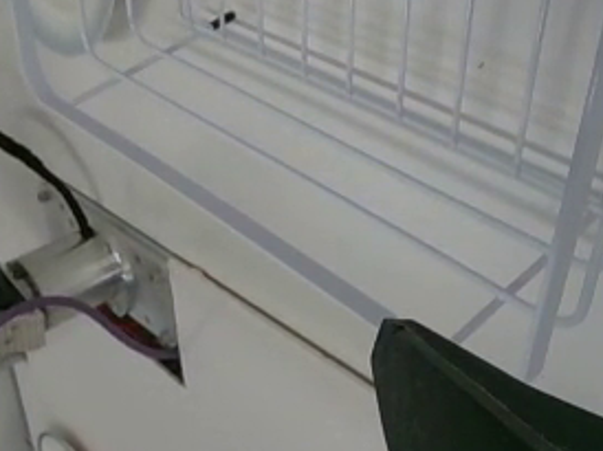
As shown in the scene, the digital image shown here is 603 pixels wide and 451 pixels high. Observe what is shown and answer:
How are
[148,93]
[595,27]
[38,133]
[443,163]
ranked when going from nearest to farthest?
[595,27], [443,163], [148,93], [38,133]

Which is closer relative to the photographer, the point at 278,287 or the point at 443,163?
the point at 443,163

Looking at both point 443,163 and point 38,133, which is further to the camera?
point 38,133

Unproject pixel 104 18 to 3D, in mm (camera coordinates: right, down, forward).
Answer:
(-123, -129, 527)

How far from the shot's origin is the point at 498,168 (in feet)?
1.285

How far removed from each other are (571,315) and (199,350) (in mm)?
355

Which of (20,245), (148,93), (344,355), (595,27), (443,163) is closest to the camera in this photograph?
(595,27)

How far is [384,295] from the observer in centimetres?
48.3

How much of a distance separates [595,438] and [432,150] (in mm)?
324

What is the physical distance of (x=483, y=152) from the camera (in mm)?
394

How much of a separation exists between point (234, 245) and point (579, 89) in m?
0.283

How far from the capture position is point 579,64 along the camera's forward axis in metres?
0.344

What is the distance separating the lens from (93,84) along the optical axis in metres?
0.625

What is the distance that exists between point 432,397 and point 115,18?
484 millimetres

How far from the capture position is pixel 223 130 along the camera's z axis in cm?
52.6

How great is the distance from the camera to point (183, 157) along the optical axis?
1.902ft

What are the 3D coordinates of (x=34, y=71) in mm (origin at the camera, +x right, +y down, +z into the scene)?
(-142, -82, 444)

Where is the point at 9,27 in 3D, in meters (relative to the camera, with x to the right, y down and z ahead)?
(-0.248, -0.169, 0.708)

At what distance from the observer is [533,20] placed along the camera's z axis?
0.351 meters

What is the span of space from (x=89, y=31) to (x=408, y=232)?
0.848ft

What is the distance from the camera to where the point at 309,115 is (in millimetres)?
468

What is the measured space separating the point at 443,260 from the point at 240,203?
0.537 ft

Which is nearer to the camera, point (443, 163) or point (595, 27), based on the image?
point (595, 27)
